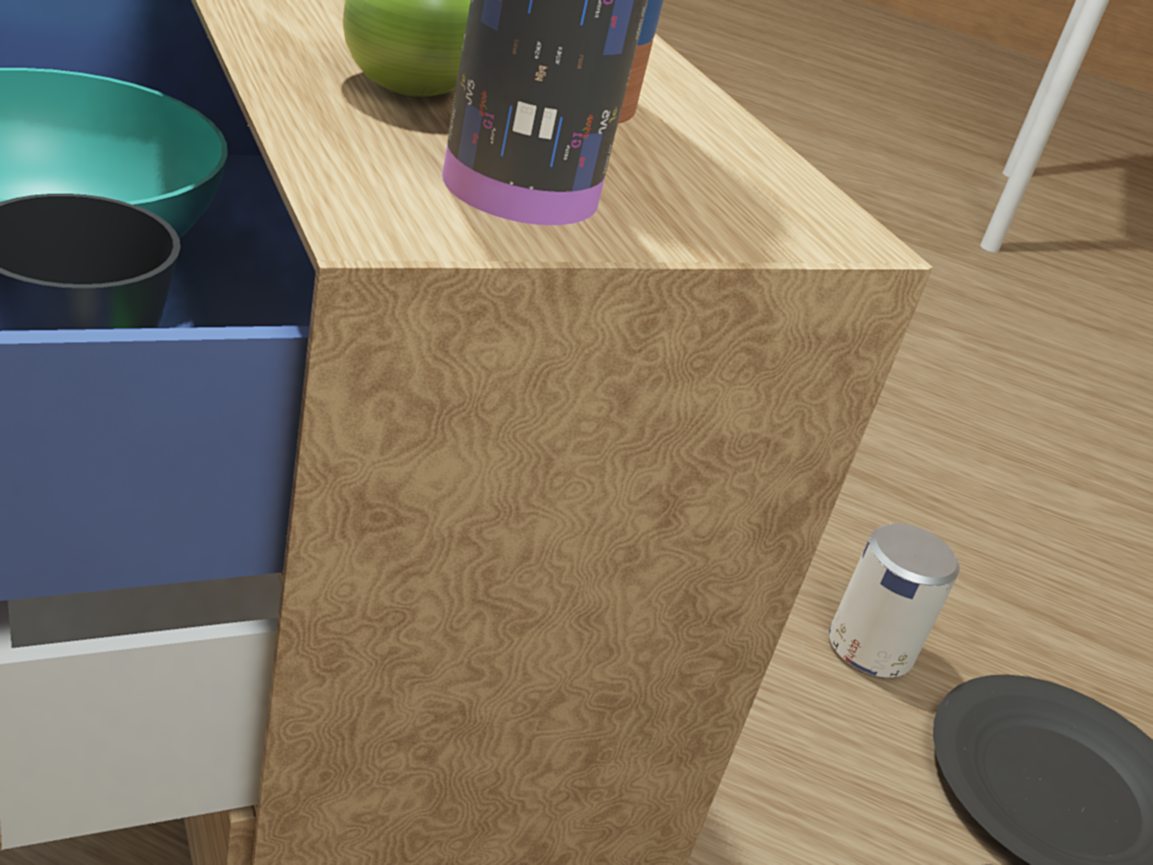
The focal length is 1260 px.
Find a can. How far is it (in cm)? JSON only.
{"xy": [894, 600], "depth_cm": 98.7}
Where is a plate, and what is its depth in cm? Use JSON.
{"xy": [1048, 771], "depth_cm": 98.0}
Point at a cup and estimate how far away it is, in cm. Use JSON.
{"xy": [83, 256], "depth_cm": 61.9}
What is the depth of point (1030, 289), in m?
1.787
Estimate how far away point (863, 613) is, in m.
1.010
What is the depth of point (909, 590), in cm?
97.8
